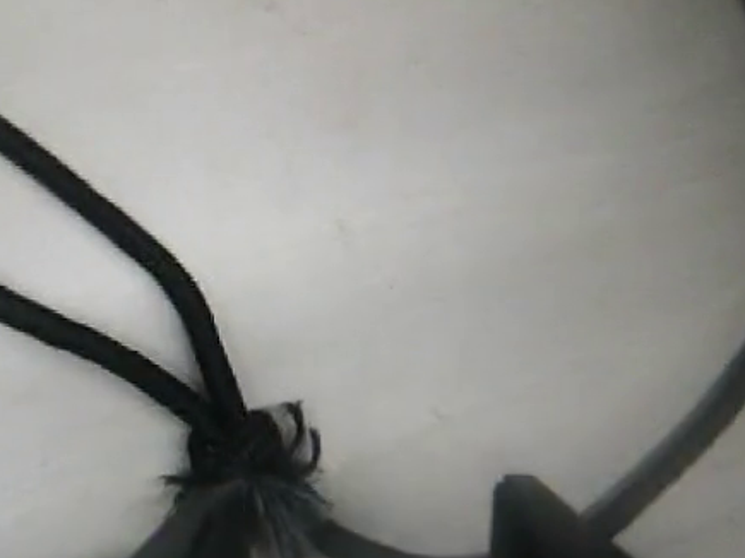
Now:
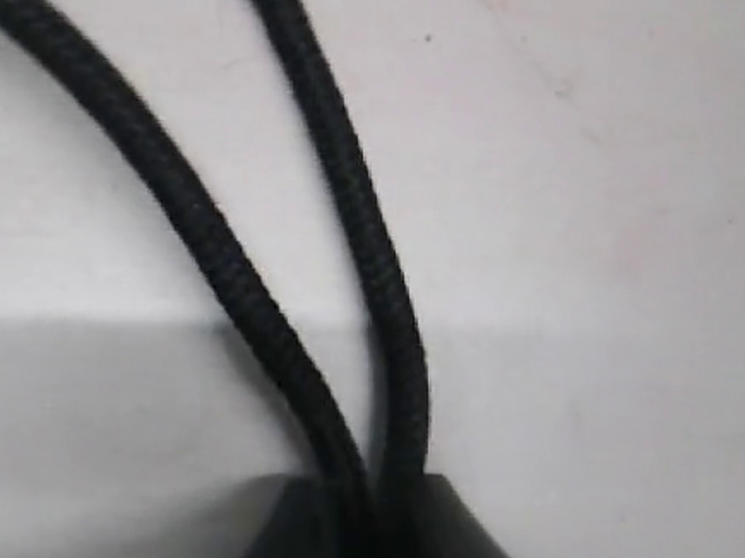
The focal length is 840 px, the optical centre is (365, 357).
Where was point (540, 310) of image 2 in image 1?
[292, 176]
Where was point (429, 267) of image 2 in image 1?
[208, 169]
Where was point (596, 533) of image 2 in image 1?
[371, 310]
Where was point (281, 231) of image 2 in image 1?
[101, 174]
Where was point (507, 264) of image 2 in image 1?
[261, 152]
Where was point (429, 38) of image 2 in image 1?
[161, 14]
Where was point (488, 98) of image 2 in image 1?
[214, 42]
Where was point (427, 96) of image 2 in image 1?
[171, 54]
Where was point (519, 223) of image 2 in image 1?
[261, 122]
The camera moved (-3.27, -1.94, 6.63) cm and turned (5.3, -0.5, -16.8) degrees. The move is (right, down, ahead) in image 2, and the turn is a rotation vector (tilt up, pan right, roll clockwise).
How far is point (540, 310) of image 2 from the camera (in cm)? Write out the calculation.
Match in image 1: (292, 176)
Lens distortion: small
Corrected for the turn = (292, 176) rotated by (-5.3, 0.5, 16.8) degrees = (344, 243)
Parallax in x = 344 − 540 = -196 px
Pixels from centre = 344 − 365 = -21 px
Depth = (focal length × move right − pixels from centre × move ahead) / parallax = (840 × (-3.27) − (-21) × 6.63) / (-196) = (-2746.8 − (-139.23)) / (-196) = -2607.57 / (-196) = 13.3 cm
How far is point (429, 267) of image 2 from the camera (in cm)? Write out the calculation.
Match in image 1: (208, 169)
Lens distortion: small
Corrected for the turn = (208, 169) rotated by (-5.3, 0.5, 16.8) degrees = (267, 213)
Parallax in x = 267 − 429 = -162 px
Pixels from centre = 267 − 365 = -98 px
Depth = (focal length × move right − pixels from centre × move ahead) / parallax = (840 × (-3.27) − (-98) × 6.63) / (-162) = (-2746.8 − (-649.74)) / (-162) = -2097.06 / (-162) = 12.9 cm
